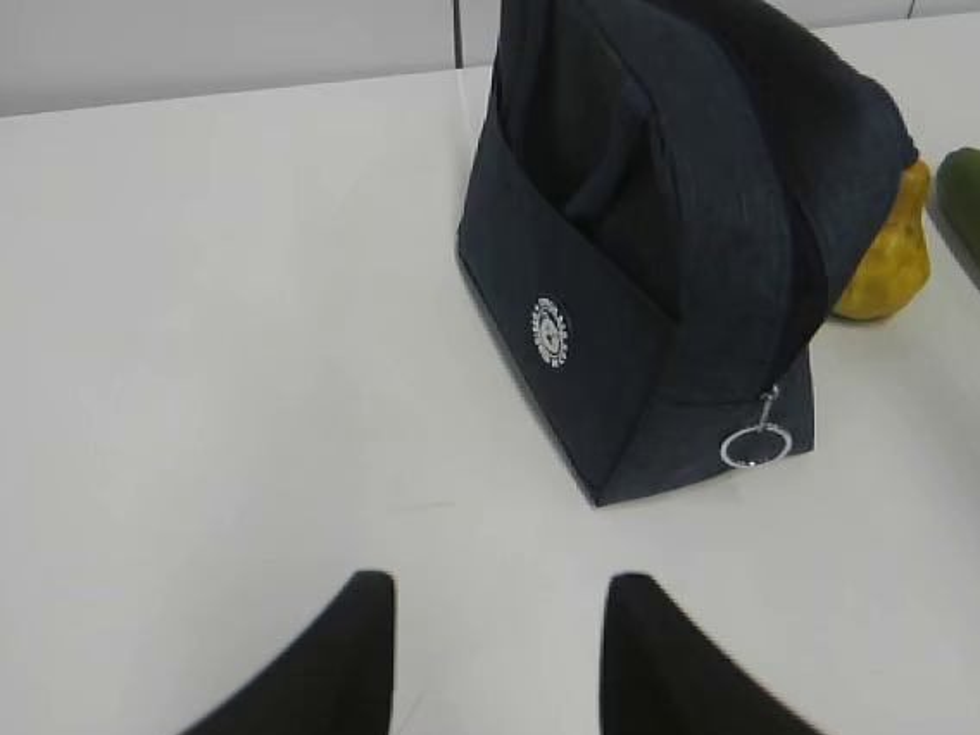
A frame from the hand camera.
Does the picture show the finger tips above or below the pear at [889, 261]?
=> below
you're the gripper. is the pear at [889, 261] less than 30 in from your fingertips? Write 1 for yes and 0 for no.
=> 1
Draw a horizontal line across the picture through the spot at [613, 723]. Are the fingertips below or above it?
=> above
